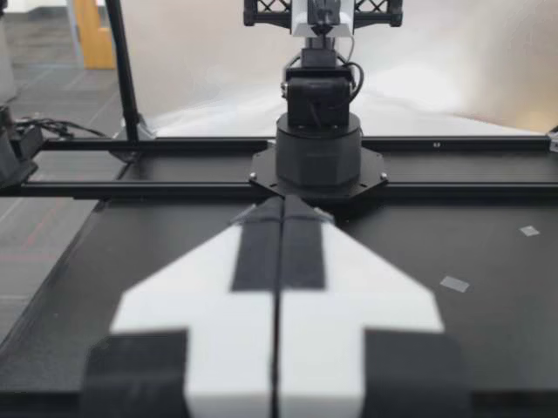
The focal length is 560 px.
[request] The spot at (166, 201) and the spot at (57, 164): which of them is farther from the lens?
[reply] the spot at (57, 164)
[request] i need the depth for the spot at (486, 171)
[reply] 889 millimetres
[request] how much further is the spot at (413, 155) than the spot at (321, 188) from the cam
[reply] 166 millimetres
[request] What depth does the camera see the spot at (139, 45) at?
[reply] 1021 millimetres
